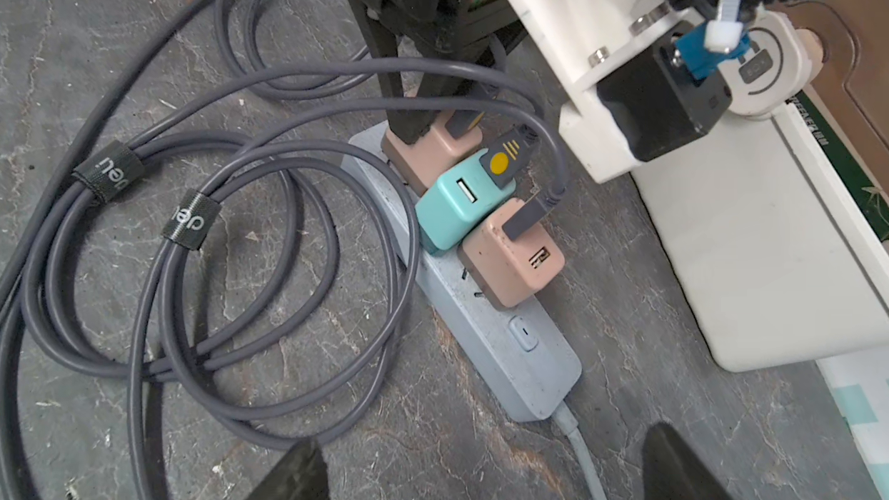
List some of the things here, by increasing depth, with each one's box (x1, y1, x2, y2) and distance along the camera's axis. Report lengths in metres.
- teal USB charger: [416, 149, 516, 254], 0.225 m
- white power strip: [343, 123, 581, 422], 0.254 m

